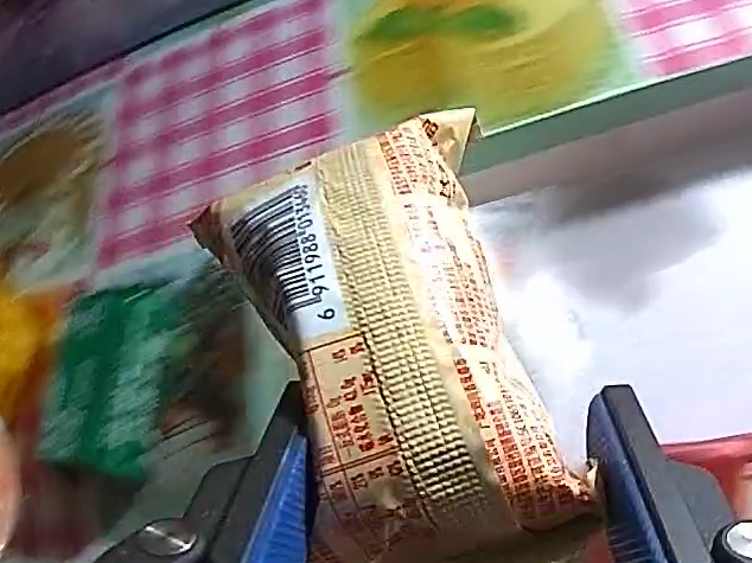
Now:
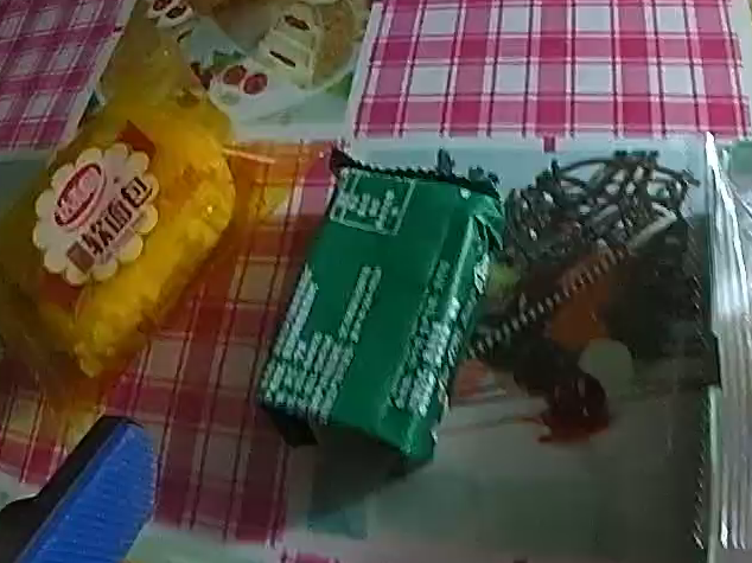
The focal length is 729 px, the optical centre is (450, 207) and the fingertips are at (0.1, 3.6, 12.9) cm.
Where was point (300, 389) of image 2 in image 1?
[56, 446]
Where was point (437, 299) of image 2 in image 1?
[122, 369]
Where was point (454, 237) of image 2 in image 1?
[131, 326]
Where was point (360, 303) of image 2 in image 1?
[85, 382]
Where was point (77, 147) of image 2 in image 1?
out of view
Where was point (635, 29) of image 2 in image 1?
[268, 130]
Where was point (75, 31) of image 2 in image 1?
out of view
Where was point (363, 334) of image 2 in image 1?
[89, 402]
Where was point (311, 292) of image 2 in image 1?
[61, 383]
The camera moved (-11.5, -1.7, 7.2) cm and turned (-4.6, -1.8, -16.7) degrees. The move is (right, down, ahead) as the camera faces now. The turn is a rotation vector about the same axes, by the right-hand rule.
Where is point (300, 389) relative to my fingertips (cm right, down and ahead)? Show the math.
Same point in image 1: (56, 446)
Lens distortion: too large to triangulate
Depth ≈ 16.3 cm
Right of the camera ≈ -3.5 cm
Down from the camera ≈ 4.2 cm
Offset = (right, down, depth) - fingertips = (-3.5, 4.2, 16.3) - (0.1, 3.6, 12.9) = (-3.6, 0.6, 3.4) cm
Between the fingers? no
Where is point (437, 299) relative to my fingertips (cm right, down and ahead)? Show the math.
Same point in image 1: (122, 369)
Lens distortion: too large to triangulate
Depth ≈ 17.1 cm
Right of the camera = (x - centre x) × depth / focal length = (437 - 450) × 17.1 / 729 = -0.3 cm
Down from the camera = (y - centre y) × depth / focal length = (299 - 207) × 17.1 / 729 = 2.2 cm
Offset = (right, down, depth) - fingertips = (-0.3, 2.2, 17.1) - (0.1, 3.6, 12.9) = (-0.4, -1.4, 4.2) cm
Between the fingers? no
